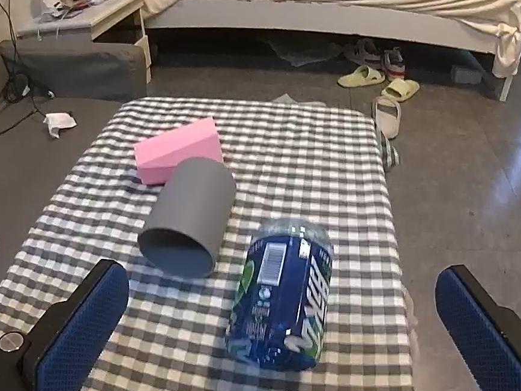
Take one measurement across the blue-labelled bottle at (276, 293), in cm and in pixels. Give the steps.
Actual span ≈ 6.7 cm
Opposite edges: (238, 284), (328, 306)
Span in the image = sqrt((328 - 238)^2 + (306 - 284)^2) = 93 px
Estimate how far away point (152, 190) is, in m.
0.411
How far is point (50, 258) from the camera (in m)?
0.322
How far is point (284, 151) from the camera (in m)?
0.480
